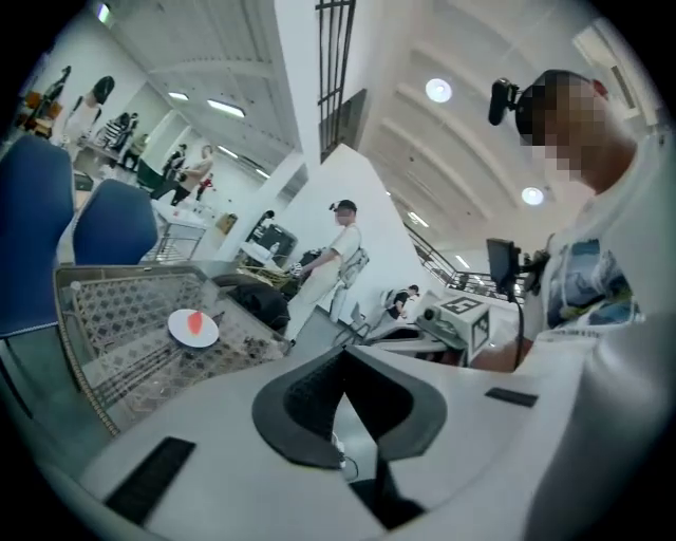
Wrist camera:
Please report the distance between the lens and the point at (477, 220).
about 4659 millimetres

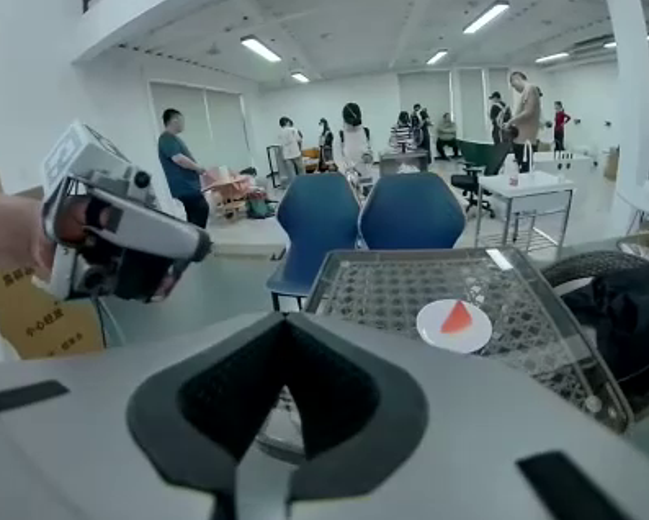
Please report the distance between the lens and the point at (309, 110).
about 5367 millimetres

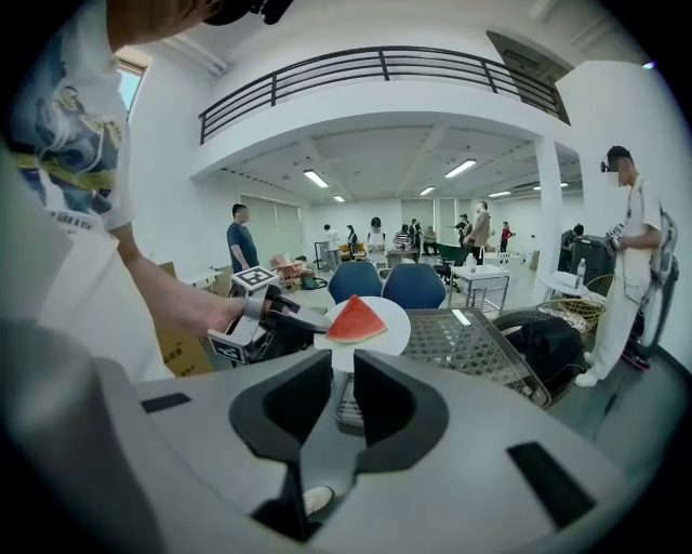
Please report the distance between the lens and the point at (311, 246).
about 6568 millimetres

